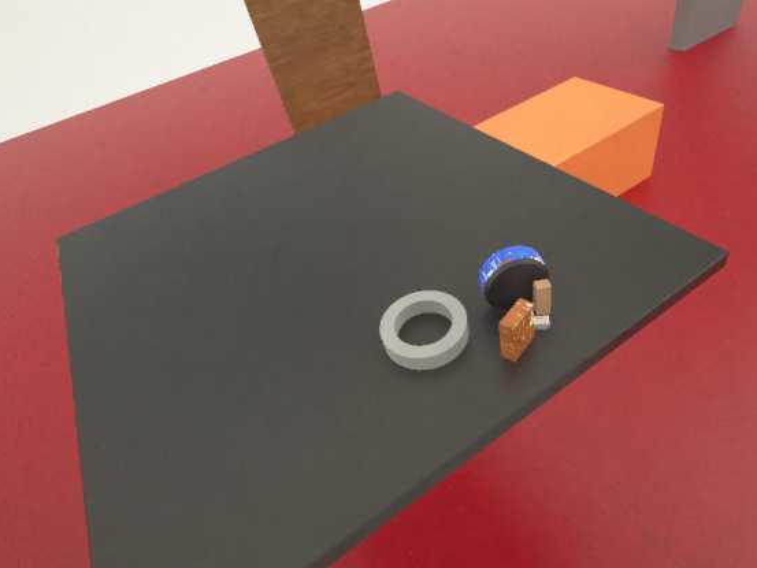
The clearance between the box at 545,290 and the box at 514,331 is 0.03 metres.
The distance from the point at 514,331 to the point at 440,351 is 0.09 metres.
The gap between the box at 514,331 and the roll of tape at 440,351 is 0.05 metres.
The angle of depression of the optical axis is 42 deg.
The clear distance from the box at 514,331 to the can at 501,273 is 0.03 metres.
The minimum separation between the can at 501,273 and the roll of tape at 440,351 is 0.03 metres.
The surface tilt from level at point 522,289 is 90 deg.
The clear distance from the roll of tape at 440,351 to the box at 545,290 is 0.09 metres.
